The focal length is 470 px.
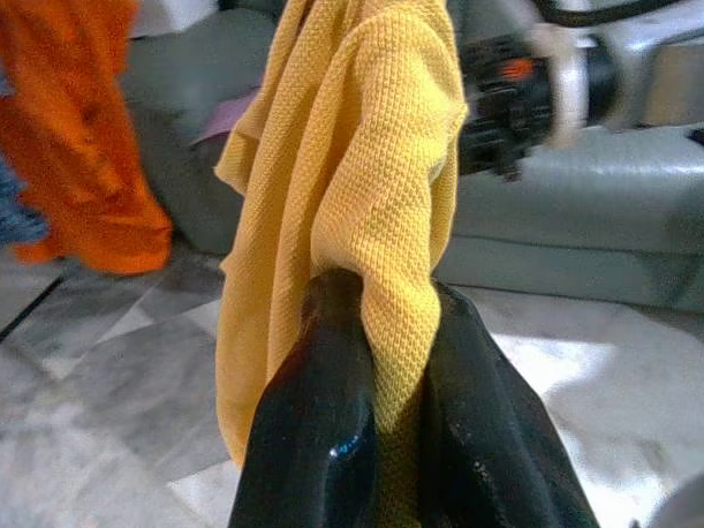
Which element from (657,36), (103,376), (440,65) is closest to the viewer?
(440,65)

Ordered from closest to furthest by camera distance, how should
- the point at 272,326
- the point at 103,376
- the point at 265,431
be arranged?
the point at 265,431 < the point at 272,326 < the point at 103,376

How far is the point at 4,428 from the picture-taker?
3.154 feet

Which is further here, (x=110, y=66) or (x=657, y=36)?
(x=110, y=66)

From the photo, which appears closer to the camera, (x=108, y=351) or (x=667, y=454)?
(x=667, y=454)

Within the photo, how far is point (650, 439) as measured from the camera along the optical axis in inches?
34.59

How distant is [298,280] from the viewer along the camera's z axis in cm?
10.2

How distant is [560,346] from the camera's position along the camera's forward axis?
104.0cm

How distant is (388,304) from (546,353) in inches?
42.14

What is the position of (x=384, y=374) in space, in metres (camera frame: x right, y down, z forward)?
(0.004, 0.015, 0.065)

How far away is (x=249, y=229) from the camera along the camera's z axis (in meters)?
0.13

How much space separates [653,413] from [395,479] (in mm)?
1063

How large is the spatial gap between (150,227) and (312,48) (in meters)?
1.00

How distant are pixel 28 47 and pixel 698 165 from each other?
1.20 meters

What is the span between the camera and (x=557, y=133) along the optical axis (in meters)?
0.25

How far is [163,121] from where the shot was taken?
3.189 feet

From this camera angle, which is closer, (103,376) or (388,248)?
(388,248)

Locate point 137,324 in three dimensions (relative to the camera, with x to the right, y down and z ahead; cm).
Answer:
(-52.9, 14.9, 114.5)

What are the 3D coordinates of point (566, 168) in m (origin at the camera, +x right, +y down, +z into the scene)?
(0.402, -0.178, 0.875)

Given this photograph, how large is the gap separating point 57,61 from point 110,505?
2.630ft

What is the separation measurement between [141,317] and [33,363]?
24.9 cm

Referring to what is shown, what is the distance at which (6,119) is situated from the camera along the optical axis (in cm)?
82.9

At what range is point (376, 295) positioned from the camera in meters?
0.07
